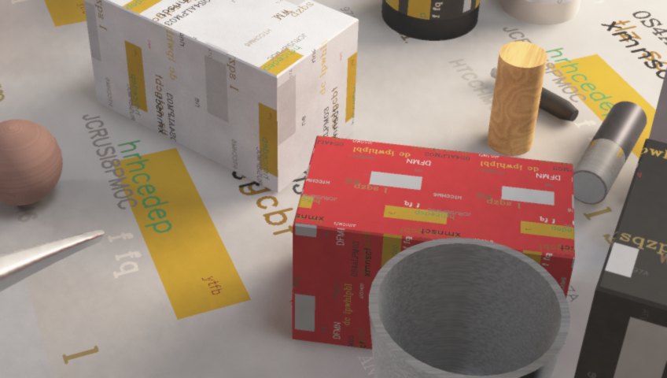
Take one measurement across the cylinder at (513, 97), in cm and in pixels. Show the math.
True size ≈ 2.4 cm
Opposite edges: (493, 94), (538, 102)
Size in pixels = √((538 - 493)² + (102 - 94)²) = 46 px
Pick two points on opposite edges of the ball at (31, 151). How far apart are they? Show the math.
True size ≈ 4.0 cm
Opposite edges: (31, 121), (31, 202)
Size in pixels = 202 - 121 = 81 px
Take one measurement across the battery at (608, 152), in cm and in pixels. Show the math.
True size ≈ 2.0 cm
Opposite edges: (590, 142), (624, 162)
Size in pixels = √((624 - 590)² + (162 - 142)²) = 39 px
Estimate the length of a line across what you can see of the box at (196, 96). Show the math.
True size ≈ 14.6 cm
Opposite edges: (97, 96), (354, 96)
Size in pixels = 354 - 97 = 257 px
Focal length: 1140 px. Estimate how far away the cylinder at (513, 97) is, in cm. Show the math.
Depth = focal length × true size / size in pixels = 1140 × 2.4 / 46 = 59.5 cm
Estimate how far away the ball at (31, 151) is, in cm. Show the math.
Depth = focal length × true size / size in pixels = 1140 × 4.0 / 81 = 56.3 cm
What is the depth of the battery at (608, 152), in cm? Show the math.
Depth = focal length × true size / size in pixels = 1140 × 2.0 / 39 = 58.5 cm
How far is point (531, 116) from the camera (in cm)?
60.0
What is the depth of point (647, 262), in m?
0.278
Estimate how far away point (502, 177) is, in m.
0.489
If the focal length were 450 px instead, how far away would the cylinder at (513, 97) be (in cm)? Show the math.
Depth = focal length × true size / size in pixels = 450 × 2.4 / 46 = 23.5 cm
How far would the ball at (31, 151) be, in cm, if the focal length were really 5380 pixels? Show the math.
Depth = focal length × true size / size in pixels = 5380 × 4.0 / 81 = 265.7 cm
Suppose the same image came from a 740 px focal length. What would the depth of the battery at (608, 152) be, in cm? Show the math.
Depth = focal length × true size / size in pixels = 740 × 2.0 / 39 = 37.9 cm
